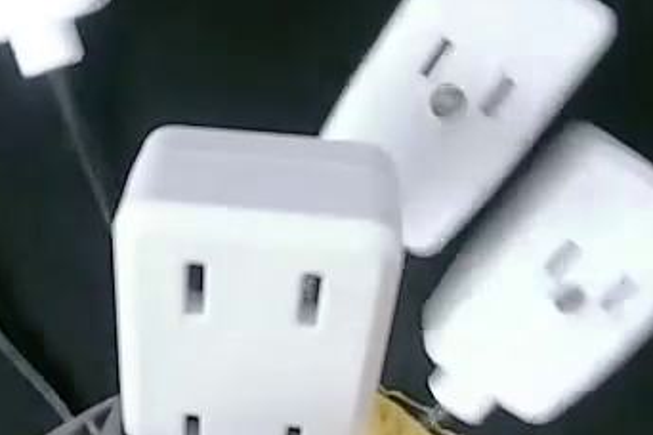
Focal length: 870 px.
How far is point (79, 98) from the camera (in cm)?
17.1
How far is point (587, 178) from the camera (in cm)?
14.3
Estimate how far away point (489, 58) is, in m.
0.140
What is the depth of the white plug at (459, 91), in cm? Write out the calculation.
Real size ≈ 3.1 cm
Opposite edges: (383, 34), (529, 144)
Size in the image = √((529 − 383)² + (144 − 34)²) = 183 px
Depth = focal length × real size / size in the image = 870 × 3.1 / 183 = 14.7 cm
